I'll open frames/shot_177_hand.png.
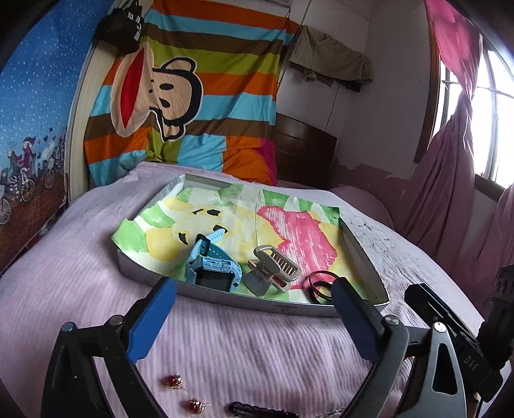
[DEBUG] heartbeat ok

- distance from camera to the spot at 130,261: 15.9cm
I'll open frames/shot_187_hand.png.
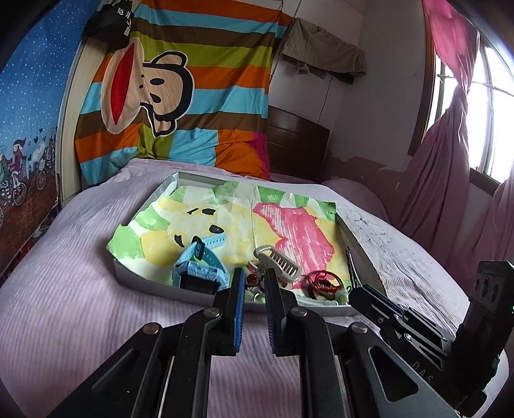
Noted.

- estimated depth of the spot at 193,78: 105.0cm
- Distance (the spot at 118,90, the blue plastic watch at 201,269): 125.8cm
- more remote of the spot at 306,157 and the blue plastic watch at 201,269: the spot at 306,157
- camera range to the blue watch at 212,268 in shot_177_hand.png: 17.6cm
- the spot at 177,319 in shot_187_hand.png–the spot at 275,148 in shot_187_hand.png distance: 154.5cm
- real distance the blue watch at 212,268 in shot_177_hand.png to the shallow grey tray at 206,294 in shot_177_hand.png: 2.6cm
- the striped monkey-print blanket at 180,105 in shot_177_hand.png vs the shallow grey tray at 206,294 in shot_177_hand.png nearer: the shallow grey tray
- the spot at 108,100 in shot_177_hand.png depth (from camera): 77.1cm
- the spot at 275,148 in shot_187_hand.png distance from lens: 151.6cm
